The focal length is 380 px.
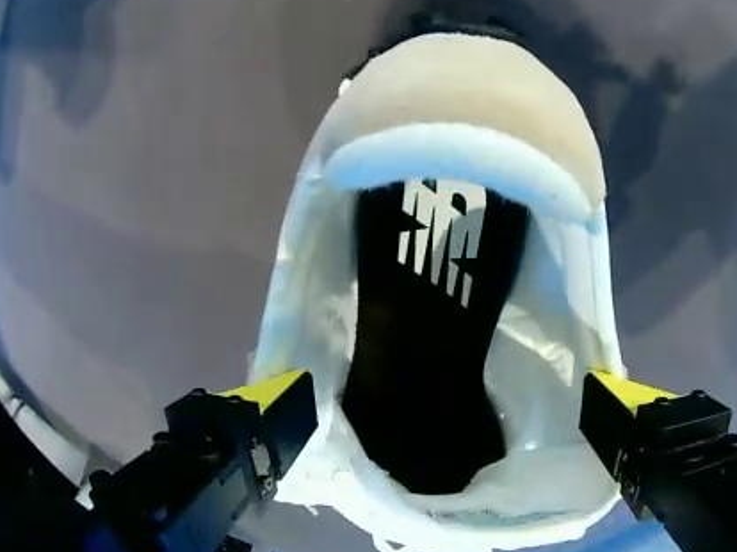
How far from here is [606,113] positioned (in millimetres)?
134

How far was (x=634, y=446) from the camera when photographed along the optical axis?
2.51 inches

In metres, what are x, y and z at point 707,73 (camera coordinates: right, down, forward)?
(0.168, -0.103, 0.110)

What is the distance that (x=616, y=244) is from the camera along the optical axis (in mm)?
160

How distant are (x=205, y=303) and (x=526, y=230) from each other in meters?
0.182

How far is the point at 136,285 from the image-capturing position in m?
0.218

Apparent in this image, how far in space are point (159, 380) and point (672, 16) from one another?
15.82 inches

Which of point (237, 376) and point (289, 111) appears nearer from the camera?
point (289, 111)

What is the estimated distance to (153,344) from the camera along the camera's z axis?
0.779 feet

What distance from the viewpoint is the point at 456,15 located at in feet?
0.423

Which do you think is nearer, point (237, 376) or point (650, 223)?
point (650, 223)

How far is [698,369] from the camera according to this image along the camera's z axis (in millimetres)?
185

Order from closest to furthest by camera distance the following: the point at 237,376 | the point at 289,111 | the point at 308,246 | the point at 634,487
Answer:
the point at 634,487 → the point at 308,246 → the point at 289,111 → the point at 237,376

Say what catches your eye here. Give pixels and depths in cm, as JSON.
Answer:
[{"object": "black insole", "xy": [421, 337], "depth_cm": 14.7}]

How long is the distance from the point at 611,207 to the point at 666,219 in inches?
1.48

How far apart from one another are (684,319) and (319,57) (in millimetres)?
254

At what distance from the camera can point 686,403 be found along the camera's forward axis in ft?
0.198

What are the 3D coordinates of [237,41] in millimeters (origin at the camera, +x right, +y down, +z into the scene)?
(-69, -107, 147)
